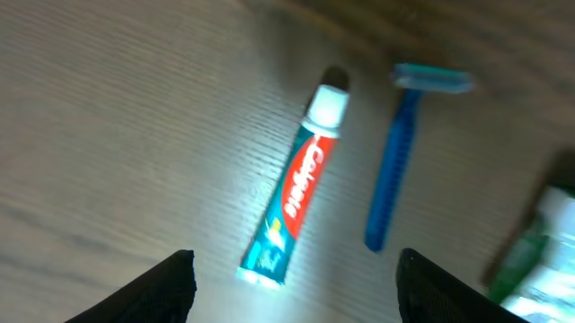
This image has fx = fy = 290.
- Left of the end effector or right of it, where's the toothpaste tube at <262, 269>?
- Left, that's it.
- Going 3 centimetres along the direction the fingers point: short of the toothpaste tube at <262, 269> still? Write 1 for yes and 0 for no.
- 1
